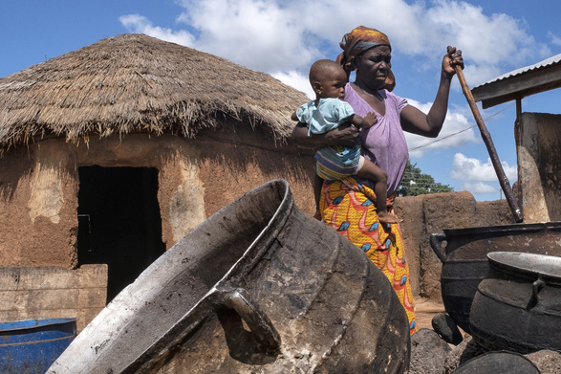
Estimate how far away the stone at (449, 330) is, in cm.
457.8
